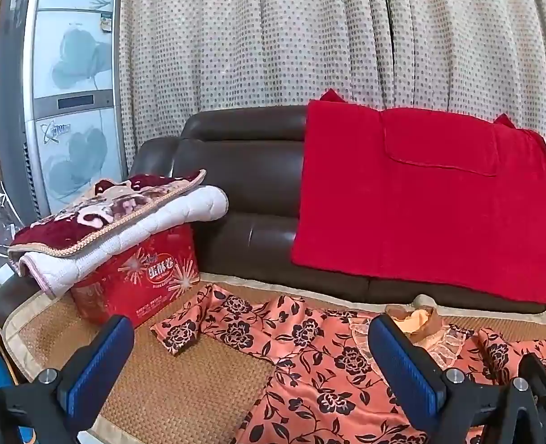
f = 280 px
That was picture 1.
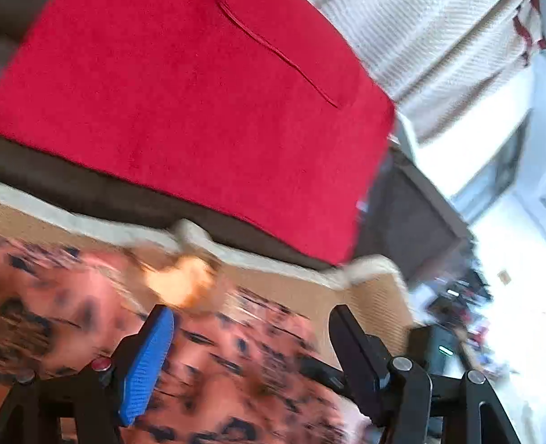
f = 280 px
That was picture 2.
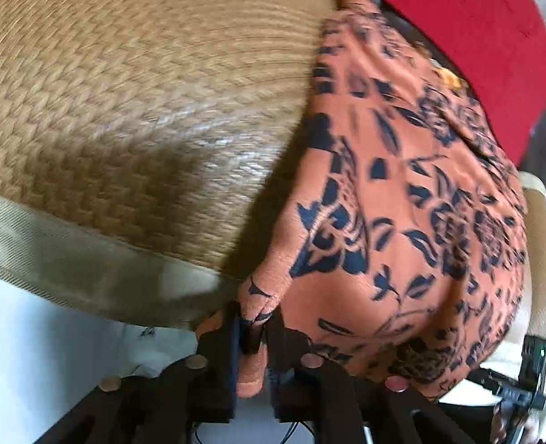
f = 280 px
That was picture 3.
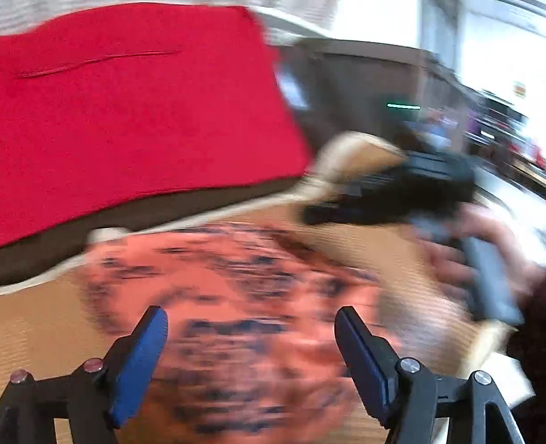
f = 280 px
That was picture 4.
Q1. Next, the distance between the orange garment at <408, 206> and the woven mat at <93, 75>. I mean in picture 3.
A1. 18.8 cm

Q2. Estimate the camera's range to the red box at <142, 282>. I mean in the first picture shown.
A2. 56.0 cm

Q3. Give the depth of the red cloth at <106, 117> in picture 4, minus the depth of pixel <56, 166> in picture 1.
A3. -37.7 cm

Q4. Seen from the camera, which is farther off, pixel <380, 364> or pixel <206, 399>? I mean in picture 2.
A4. pixel <206, 399>

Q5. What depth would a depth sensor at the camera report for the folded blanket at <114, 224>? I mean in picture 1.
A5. 43.8 cm

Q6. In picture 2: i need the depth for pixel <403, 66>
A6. 87.3 cm

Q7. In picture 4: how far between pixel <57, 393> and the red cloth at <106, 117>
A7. 54.7 cm

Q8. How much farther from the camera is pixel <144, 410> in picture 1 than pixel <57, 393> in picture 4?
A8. 28.4 cm

